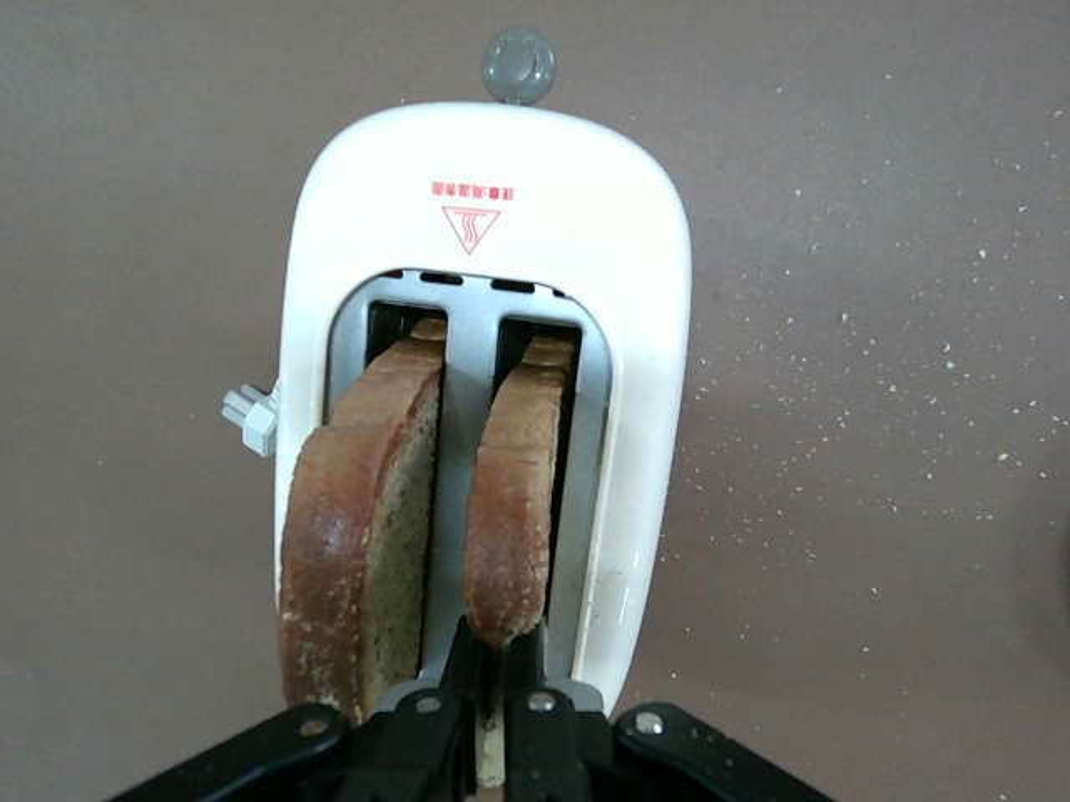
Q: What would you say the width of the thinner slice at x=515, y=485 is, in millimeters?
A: 18 mm.
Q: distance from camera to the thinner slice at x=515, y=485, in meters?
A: 0.137 m.
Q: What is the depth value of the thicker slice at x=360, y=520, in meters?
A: 0.133 m.
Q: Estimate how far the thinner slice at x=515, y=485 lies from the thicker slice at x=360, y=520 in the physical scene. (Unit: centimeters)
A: 3.3 cm.
